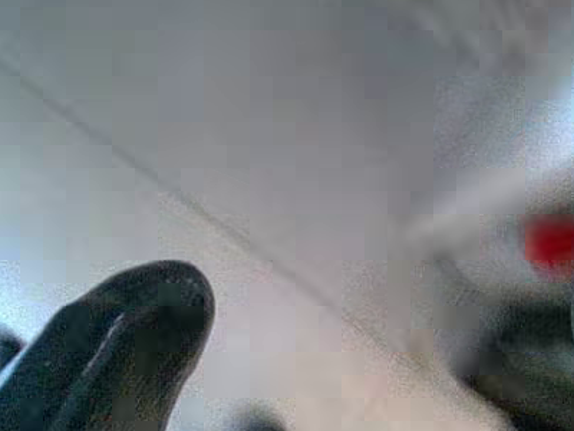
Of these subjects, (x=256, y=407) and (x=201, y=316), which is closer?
(x=201, y=316)

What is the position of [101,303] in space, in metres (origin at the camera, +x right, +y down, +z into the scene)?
(-0.024, 0.011, 0.077)

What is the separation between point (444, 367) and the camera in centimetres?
63.3

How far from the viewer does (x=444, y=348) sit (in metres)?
0.635

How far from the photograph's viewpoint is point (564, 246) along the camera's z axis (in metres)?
0.409

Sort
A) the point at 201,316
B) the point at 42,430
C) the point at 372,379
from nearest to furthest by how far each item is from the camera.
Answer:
the point at 42,430, the point at 201,316, the point at 372,379

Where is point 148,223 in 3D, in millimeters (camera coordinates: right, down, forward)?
(-156, 10, 675)

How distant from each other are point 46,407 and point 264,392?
0.606 metres

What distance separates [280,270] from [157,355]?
577 millimetres

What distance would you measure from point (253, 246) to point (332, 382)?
0.177 metres

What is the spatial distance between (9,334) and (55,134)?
0.759ft

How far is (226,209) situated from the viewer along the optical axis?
0.673m

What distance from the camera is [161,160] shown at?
68.7 centimetres

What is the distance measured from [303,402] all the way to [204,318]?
1.864ft

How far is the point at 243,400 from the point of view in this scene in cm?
64.3

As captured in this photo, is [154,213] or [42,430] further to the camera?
[154,213]

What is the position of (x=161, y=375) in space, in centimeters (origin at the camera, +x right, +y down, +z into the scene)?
(-1.8, 2.4, 8.7)

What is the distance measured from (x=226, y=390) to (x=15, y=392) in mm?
608

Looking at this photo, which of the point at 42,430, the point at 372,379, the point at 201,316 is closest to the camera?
the point at 42,430

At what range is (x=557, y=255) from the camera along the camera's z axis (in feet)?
1.349

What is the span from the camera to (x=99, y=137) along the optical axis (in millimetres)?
697

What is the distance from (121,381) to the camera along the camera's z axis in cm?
7.2

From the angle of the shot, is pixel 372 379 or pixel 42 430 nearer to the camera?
pixel 42 430
